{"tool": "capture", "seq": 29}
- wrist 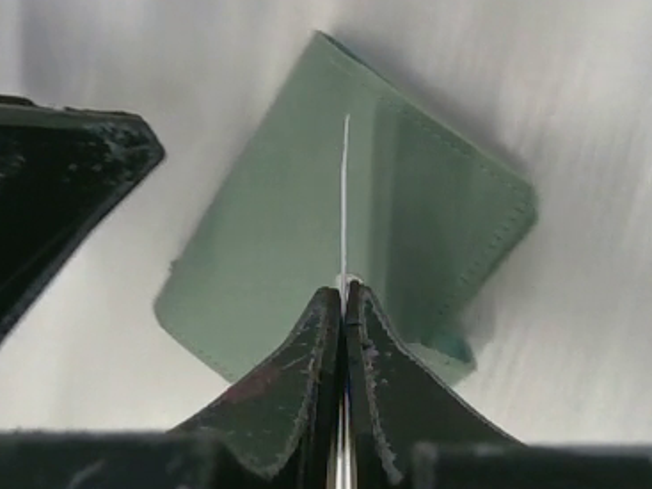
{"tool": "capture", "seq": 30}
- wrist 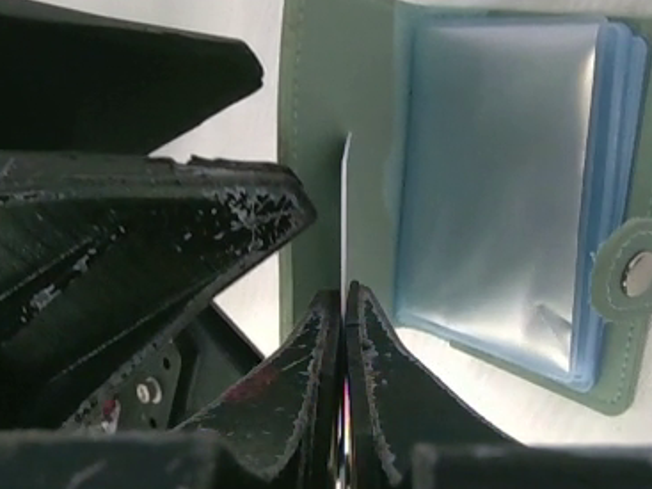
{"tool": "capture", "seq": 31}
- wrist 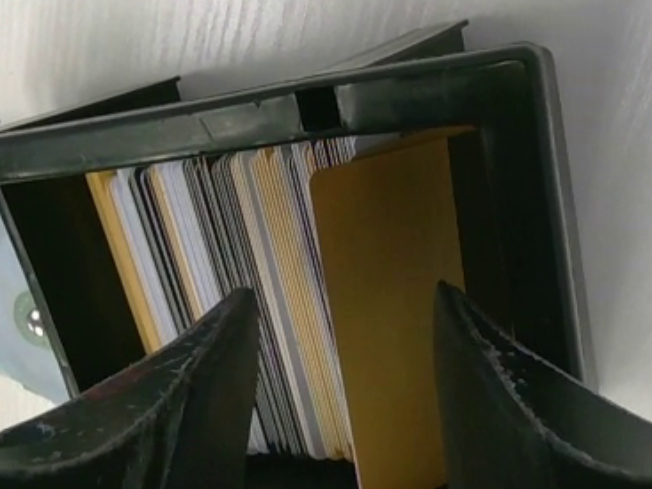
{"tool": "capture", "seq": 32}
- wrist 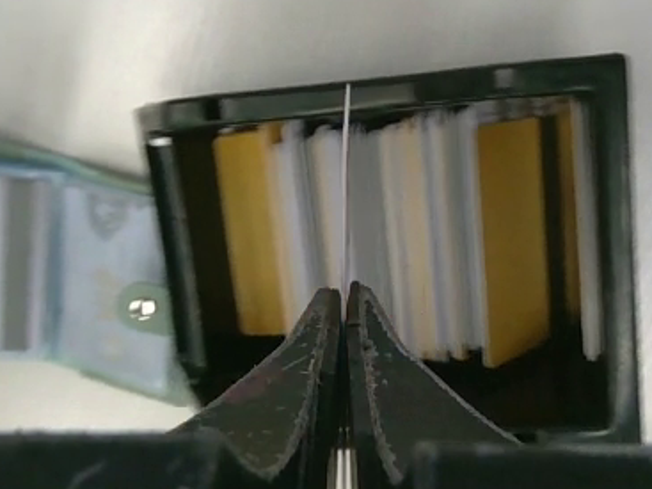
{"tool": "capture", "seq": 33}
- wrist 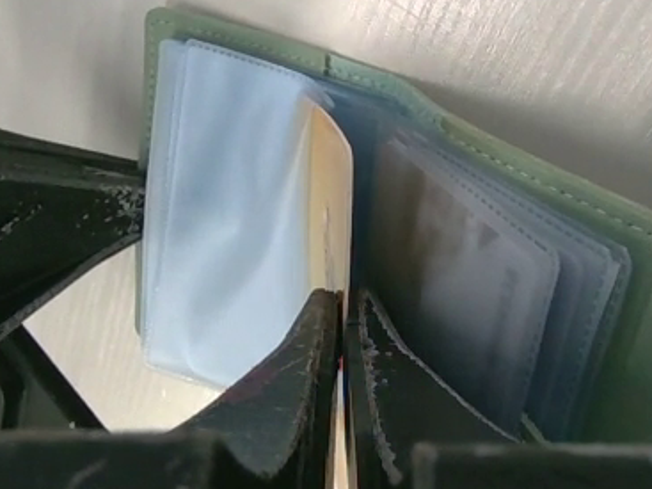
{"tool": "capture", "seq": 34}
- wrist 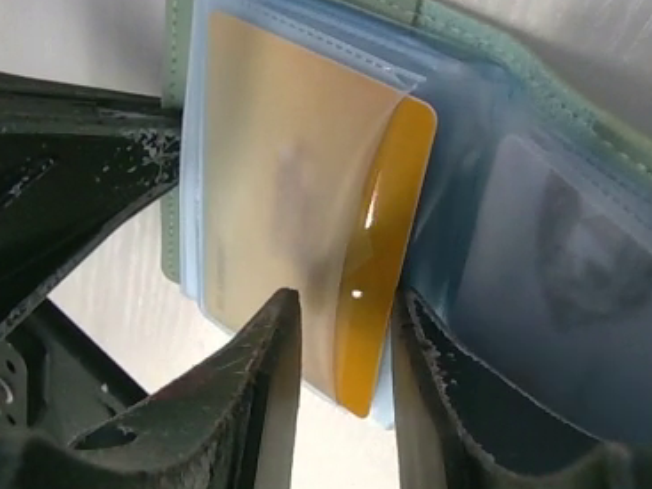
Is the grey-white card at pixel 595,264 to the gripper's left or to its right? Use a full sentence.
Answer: To grasp the grey-white card at pixel 595,264, the jaws have to slide right.
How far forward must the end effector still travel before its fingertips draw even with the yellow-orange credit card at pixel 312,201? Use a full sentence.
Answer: Moving straight along its axis, the tool tip reaches the level of the yellow-orange credit card at pixel 312,201 after 1.2 centimetres.
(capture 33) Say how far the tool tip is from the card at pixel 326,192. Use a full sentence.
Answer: The separation between the fingertips and the card at pixel 326,192 measures 2.4 centimetres.
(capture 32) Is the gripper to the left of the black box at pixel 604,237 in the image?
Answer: Yes
